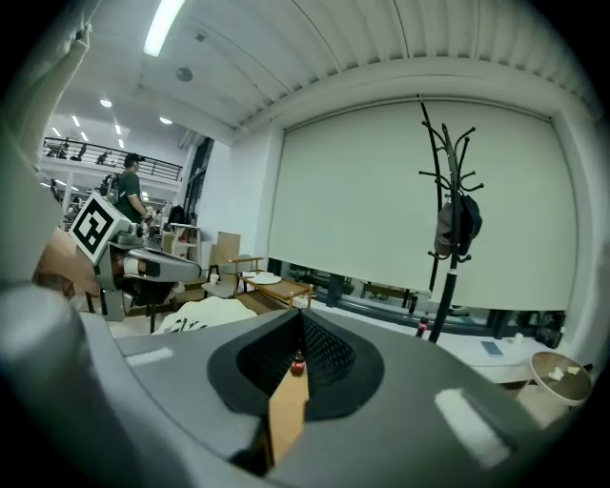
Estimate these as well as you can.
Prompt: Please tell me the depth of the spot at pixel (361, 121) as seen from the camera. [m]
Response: It's about 1.22 m away.

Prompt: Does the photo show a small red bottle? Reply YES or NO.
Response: YES.

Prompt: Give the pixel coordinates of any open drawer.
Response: I can't spot any open drawer.

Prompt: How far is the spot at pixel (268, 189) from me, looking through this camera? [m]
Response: I'd estimate 1.74 m.

